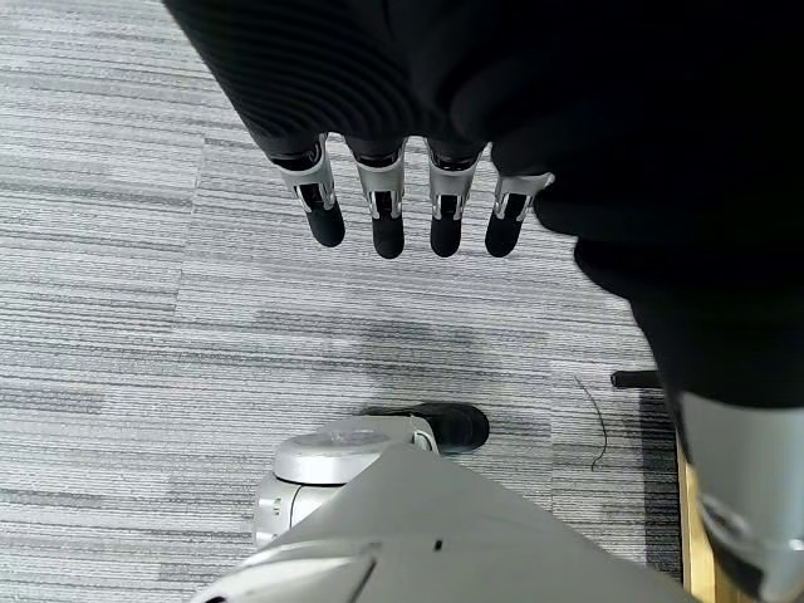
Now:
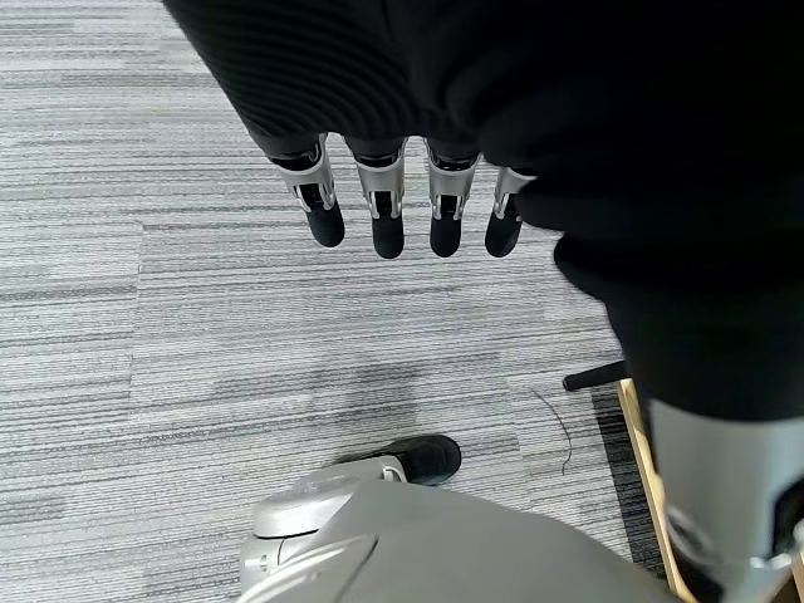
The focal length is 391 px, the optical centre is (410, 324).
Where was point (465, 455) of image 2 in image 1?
[493, 431]
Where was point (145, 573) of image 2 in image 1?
[170, 480]
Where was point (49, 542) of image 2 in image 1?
[85, 434]
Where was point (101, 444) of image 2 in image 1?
[143, 351]
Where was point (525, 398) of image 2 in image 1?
[567, 386]
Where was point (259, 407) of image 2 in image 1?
[296, 343]
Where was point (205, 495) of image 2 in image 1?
[235, 418]
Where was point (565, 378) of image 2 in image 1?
[615, 374]
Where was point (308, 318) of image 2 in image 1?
[355, 263]
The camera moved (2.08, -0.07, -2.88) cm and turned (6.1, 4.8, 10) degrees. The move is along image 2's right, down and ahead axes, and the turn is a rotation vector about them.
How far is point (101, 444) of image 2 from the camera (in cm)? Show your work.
Match in image 1: (143, 351)
Lens distortion: small
Corrected for the turn = (143, 351) rotated by (-6.1, -4.8, -10) degrees = (99, 450)
Disparity in y = 450 - 444 = 6 px, too small to triangulate
Depth by eye ≈ 53.1 cm
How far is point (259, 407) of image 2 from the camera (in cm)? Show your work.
Match in image 1: (296, 343)
Lens distortion: small
Corrected for the turn = (296, 343) rotated by (-6.1, -4.8, -10) degrees = (267, 409)
Disparity in x = 267 - 259 = 8 px, too small to triangulate
Depth by eye ≈ 57.2 cm
